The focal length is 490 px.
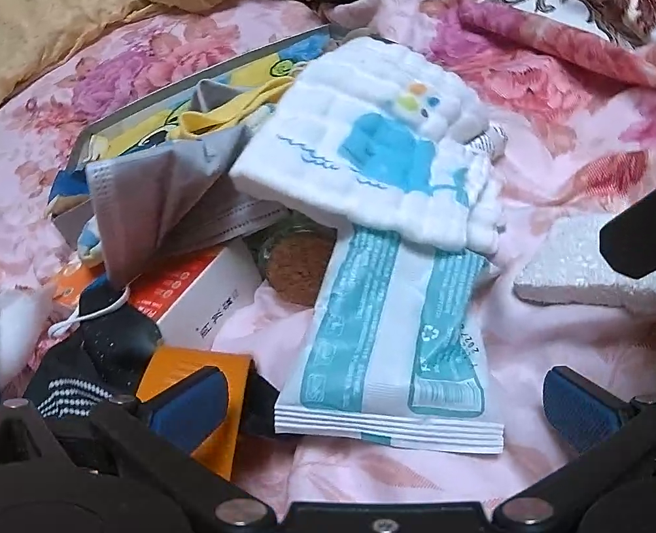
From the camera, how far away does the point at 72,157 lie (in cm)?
49.6

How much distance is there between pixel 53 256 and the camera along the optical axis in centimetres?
35.0

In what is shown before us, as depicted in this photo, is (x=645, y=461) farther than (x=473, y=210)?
No

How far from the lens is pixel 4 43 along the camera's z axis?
24.00 inches

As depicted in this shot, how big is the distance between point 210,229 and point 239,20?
1.778 feet

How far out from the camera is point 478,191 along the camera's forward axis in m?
0.218

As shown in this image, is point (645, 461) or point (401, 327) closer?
point (645, 461)

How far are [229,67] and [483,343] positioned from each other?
0.539m

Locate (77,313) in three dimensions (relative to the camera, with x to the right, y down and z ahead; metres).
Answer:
(-0.121, 0.023, 0.214)

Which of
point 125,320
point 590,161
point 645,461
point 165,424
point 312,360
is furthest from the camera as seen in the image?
point 590,161

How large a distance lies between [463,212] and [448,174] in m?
0.027

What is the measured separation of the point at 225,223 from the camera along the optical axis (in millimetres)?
241

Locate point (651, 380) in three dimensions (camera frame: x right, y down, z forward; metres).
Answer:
(0.109, 0.041, 0.138)

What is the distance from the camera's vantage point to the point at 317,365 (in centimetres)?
16.6

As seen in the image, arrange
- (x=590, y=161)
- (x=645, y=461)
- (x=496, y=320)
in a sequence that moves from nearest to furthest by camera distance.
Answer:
(x=645, y=461)
(x=496, y=320)
(x=590, y=161)

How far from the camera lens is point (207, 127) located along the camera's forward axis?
276mm

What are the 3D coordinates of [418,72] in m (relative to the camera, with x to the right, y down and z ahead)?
(0.045, -0.100, 0.235)

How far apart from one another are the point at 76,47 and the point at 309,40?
37.1cm

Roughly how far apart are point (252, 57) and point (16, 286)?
40.3cm

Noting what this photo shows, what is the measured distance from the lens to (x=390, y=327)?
0.571 ft

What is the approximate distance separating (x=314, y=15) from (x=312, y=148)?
56.1cm

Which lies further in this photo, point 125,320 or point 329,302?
point 125,320

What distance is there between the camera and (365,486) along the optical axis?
15.8cm
